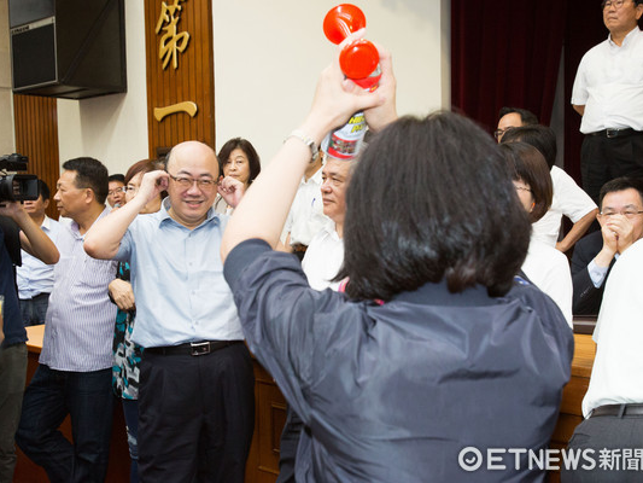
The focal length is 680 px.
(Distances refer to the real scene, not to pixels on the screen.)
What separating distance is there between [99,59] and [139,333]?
4046 mm

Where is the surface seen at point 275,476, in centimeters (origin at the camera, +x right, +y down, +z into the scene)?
(-16, 84, 241)

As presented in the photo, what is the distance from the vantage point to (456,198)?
2.78ft

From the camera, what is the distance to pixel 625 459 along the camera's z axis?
4.02 ft

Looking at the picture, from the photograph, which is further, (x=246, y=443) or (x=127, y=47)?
(x=127, y=47)

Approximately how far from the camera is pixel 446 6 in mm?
4190

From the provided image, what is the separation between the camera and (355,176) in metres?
0.90

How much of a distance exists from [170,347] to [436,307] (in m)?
1.44

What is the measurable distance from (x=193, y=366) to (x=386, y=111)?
1.28m

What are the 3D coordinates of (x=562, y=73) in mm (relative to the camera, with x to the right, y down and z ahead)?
(1677, -1170, 4725)

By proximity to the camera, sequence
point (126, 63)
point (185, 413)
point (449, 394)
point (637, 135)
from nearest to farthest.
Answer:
point (449, 394) < point (185, 413) < point (637, 135) < point (126, 63)

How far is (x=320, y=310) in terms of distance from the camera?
85cm

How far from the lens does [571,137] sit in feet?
15.4

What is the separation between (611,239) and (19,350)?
2.33 meters

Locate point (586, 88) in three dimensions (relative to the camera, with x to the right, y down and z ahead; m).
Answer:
(1.52, -0.87, 3.89)

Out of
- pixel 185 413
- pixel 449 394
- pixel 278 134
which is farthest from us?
pixel 278 134

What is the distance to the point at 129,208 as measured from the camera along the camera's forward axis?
208 centimetres

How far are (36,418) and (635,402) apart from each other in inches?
88.7

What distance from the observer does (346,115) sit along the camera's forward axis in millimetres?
982

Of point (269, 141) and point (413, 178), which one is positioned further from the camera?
point (269, 141)

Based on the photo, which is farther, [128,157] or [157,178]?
[128,157]

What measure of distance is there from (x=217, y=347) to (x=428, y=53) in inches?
106

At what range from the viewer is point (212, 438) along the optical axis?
2.15 meters
